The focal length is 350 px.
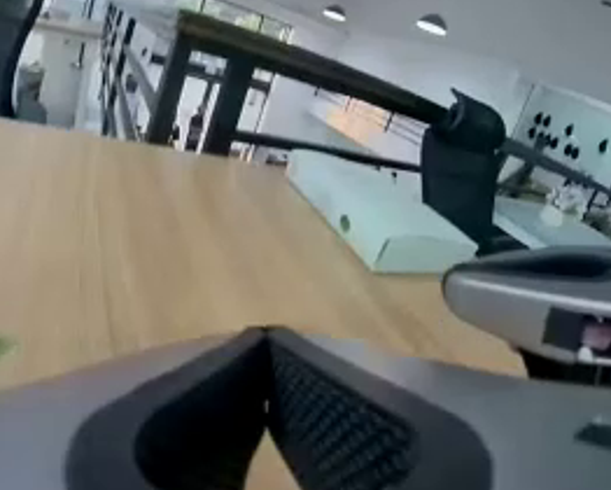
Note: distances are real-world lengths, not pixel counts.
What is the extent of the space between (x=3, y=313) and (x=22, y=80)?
9.774ft

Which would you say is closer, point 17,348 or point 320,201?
point 17,348

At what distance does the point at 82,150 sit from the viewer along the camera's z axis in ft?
1.556

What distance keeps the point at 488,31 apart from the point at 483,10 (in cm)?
36.8

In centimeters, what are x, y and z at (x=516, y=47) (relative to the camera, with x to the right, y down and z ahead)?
(362.1, -301.5, 483.8)

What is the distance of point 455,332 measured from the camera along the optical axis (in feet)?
1.517

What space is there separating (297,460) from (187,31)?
2.319 feet

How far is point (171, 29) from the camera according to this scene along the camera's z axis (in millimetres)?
597

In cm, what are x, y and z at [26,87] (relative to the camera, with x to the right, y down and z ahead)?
(-222.6, -115.5, 207.3)

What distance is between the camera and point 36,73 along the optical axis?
204.1cm

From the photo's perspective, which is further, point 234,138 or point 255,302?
point 234,138

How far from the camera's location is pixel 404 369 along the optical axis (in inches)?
3.71

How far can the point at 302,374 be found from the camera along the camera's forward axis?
0.099 m

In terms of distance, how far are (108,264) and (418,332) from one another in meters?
0.357

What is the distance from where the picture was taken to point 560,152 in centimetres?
579.4

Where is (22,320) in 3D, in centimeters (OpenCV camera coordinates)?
(-21.4, 7.1, 22.7)

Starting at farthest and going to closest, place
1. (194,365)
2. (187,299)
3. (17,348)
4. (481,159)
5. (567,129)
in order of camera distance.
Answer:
(567,129), (481,159), (187,299), (17,348), (194,365)

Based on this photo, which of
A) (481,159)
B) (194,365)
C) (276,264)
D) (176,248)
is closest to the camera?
(194,365)

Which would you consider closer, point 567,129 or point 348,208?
point 348,208

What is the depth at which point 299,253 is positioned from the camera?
0.492m

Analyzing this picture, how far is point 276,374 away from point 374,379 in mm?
34

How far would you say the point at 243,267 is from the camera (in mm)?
415

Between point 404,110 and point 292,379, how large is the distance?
42.04 inches
